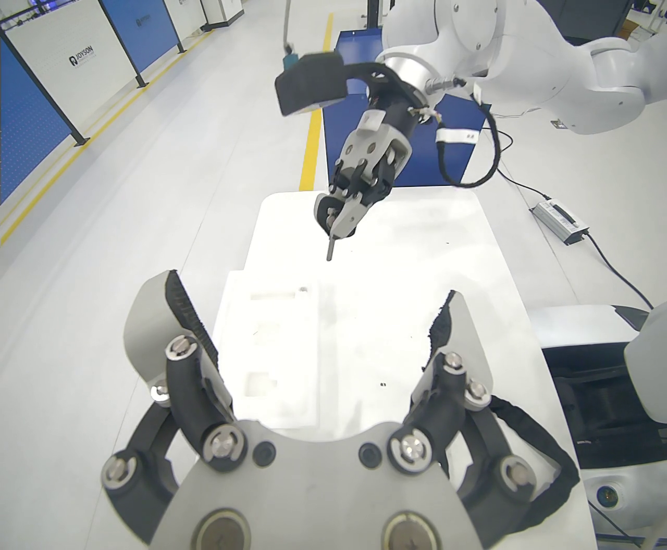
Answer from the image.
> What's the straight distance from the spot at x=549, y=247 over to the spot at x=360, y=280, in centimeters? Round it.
My estimate is 135 cm.
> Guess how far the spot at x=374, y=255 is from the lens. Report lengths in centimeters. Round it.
Its depth is about 59 cm.
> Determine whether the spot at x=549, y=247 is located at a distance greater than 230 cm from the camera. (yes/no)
no
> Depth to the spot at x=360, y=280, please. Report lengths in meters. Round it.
About 0.55 m from the camera.
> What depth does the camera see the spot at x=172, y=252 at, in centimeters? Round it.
Roughly 149 cm from the viewpoint.
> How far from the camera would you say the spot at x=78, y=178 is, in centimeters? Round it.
The spot at x=78, y=178 sits about 211 cm away.
